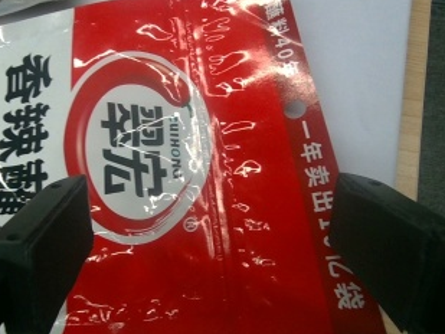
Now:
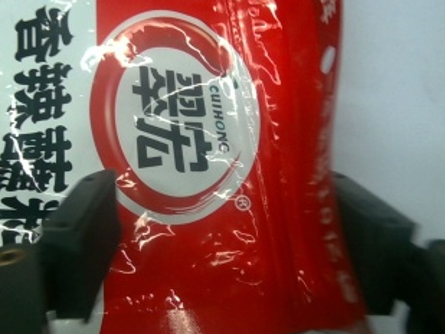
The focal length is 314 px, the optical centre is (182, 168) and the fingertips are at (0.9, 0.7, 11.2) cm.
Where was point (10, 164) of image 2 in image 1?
out of view
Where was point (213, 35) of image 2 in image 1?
[174, 69]
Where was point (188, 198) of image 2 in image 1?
[144, 221]
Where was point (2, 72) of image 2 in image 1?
out of view
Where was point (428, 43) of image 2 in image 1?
[365, 77]
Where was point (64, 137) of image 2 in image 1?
[41, 169]
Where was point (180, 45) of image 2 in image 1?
[144, 81]
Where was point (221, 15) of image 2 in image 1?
[181, 51]
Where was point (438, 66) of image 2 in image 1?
[373, 97]
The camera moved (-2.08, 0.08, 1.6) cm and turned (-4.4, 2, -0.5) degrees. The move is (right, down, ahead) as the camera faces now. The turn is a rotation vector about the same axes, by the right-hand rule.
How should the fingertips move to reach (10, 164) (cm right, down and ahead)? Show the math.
Match in image 1: out of view, so can't triangulate
Depth ≈ 12.3 cm
Right of the camera = (x − centre x) × depth / focal length = (10 − 182) × 12.3 / 314 = -6.7 cm
Down from the camera = (y − centre y) × depth / focal length = (164 − 168) × 12.3 / 314 = -0.2 cm
From the fingertips = (right, down, depth) − fingertips = (-6.7, -0.2, 12.3) − (0.9, 0.7, 11.2) = (-7.6, -0.9, 1.1) cm
Between the fingers? no
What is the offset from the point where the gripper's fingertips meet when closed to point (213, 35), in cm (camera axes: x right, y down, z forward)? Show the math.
Match in image 1: (174, 69)
Lens distortion: small
With the camera's turn undone = (174, 69) rotated by (4.4, -2, 0.5) degrees = (164, 41)
Parallax in x = 164 − 213 = -49 px
Pixels from centre = 164 − 182 = -18 px
Depth = (focal length × move right − pixels from centre × move ahead) / parallax = (314 × (-2.08) − (-18) × 1.6) / (-49) = (-653.12 − (-28.8)) / (-49) = -624.32 / (-49) = 12.7 cm
Right of the camera = (x − centre x) × depth / focal length = (213 − 182) × 12.7 / 314 = 1.3 cm
Down from the camera = (y − centre y) × depth / focal length = (35 − 168) × 12.7 / 314 = -5.4 cm
From the fingertips = (right, down, depth) − fingertips = (1.3, -5.4, 12.7) − (0.9, 0.7, 11.2) = (0.4, -6.1, 1.5) cm
Between the fingers? no
